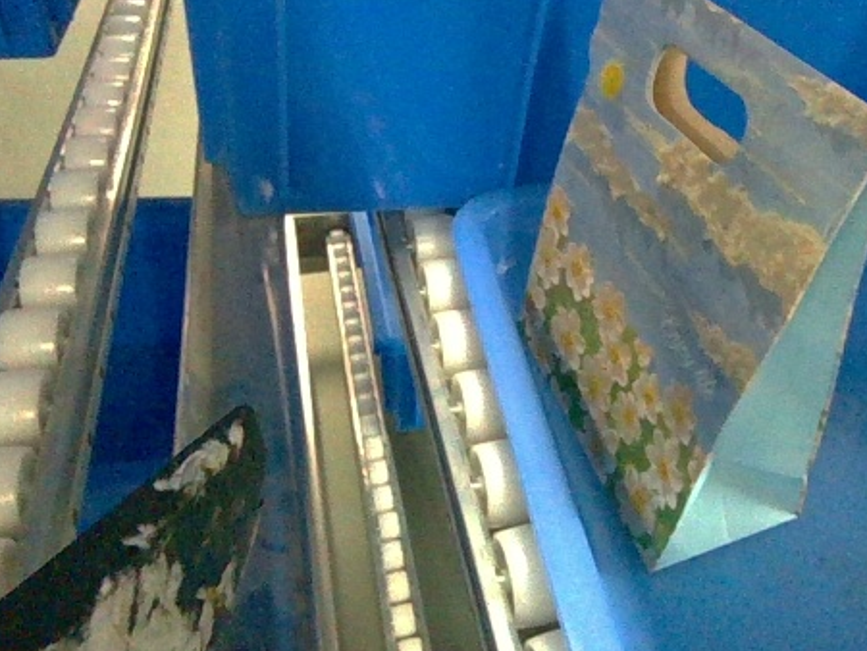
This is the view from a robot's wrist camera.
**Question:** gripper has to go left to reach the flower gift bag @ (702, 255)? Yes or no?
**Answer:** no

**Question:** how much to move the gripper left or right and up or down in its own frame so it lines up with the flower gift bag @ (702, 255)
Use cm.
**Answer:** 3.9 cm to the right, 3.6 cm down

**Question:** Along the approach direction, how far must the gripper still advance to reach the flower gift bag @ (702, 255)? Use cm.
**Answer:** ~10.6 cm

